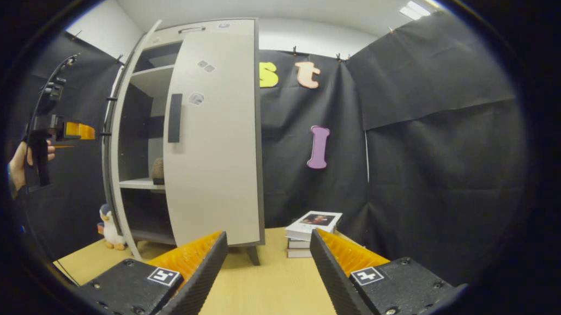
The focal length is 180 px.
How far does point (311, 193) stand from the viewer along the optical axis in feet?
3.37

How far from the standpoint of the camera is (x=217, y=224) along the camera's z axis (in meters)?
0.43

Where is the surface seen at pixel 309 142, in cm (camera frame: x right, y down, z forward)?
(17.7, -10.0, 102.9)

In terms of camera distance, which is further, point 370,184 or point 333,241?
point 370,184

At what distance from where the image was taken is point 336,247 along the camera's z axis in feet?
0.36

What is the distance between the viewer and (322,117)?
1033 millimetres

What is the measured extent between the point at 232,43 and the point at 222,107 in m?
0.29

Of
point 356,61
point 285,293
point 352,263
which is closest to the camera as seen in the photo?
point 352,263

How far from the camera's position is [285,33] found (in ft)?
3.78

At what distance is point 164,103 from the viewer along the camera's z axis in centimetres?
66.5

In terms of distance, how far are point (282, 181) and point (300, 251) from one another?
1.664ft

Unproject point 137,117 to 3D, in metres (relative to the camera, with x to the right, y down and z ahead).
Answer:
(-0.591, -0.203, 0.527)

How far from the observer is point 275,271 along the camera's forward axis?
43.2 cm

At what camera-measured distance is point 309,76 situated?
1.06m

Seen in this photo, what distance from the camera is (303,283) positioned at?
0.37 m

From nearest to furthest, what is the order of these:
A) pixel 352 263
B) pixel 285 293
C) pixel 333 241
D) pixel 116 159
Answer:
pixel 352 263 < pixel 333 241 < pixel 285 293 < pixel 116 159

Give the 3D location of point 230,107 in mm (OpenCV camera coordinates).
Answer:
(-138, -159, 455)

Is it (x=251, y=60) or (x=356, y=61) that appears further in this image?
(x=356, y=61)

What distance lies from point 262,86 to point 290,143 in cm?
45.1

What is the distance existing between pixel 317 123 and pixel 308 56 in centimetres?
62.5

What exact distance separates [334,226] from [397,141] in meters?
0.63

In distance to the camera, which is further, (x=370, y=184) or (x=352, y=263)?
(x=370, y=184)

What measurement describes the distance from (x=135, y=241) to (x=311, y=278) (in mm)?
611
